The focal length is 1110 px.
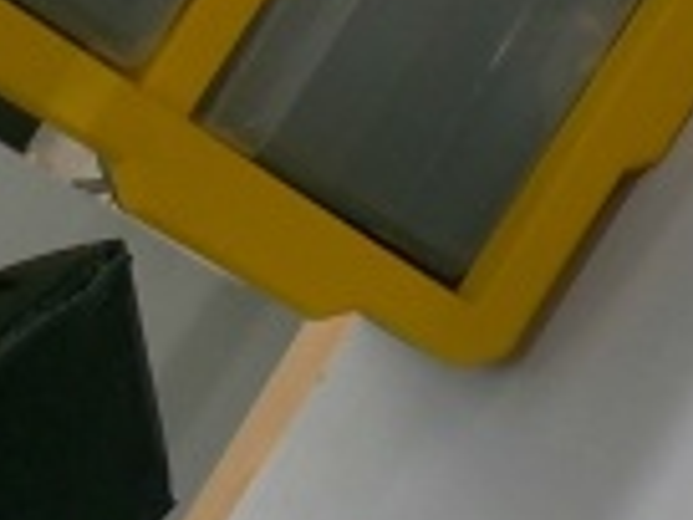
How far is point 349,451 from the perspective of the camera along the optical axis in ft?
1.189

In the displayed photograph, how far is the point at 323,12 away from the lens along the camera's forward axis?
0.878ft

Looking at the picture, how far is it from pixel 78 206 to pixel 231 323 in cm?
28.3

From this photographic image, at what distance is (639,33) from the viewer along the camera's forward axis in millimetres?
293

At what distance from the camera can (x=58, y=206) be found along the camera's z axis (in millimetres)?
1732

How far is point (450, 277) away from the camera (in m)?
0.302

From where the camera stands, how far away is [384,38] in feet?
0.921

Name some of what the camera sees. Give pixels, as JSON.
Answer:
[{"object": "wooden strip", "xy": [236, 476]}]

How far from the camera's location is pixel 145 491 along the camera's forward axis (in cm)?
9.8

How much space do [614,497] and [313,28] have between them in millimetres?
127

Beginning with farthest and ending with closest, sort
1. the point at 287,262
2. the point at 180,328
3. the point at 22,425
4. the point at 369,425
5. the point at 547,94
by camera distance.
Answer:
1. the point at 180,328
2. the point at 369,425
3. the point at 547,94
4. the point at 287,262
5. the point at 22,425

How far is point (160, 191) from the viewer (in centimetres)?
26.2

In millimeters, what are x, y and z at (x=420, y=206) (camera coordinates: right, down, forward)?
(20, -14, 293)

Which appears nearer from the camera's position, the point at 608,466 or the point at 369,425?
the point at 608,466

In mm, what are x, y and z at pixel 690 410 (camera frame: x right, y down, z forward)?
(75, 32, 233)

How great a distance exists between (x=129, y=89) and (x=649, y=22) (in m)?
0.131

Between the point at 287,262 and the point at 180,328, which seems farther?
the point at 180,328

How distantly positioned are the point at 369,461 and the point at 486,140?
111 mm
